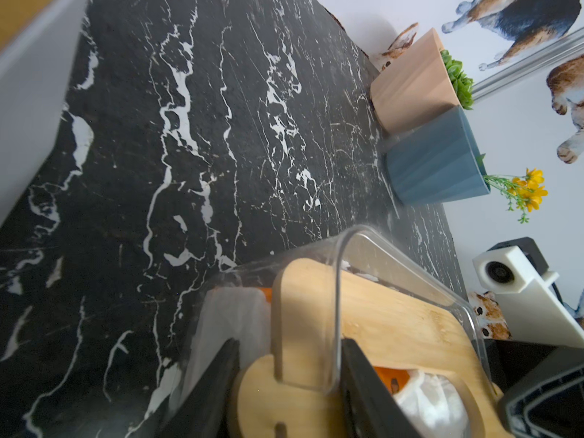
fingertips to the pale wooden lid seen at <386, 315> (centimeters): 6
